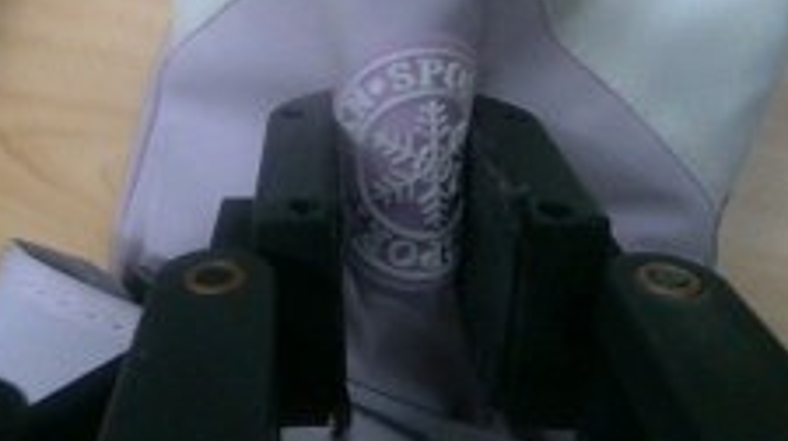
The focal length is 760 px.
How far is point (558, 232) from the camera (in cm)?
7.2
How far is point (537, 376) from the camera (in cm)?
7.7
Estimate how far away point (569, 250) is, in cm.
7.3
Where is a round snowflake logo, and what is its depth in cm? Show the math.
Location: (408, 99)
Edges: (404, 54), (404, 278)
Size in pixels = 278 - 54 = 224 px
Actual size ≈ 2.7 cm
Depth = focal length × actual size / size in pixels = 760 × 2.7 / 224 = 9.2 cm
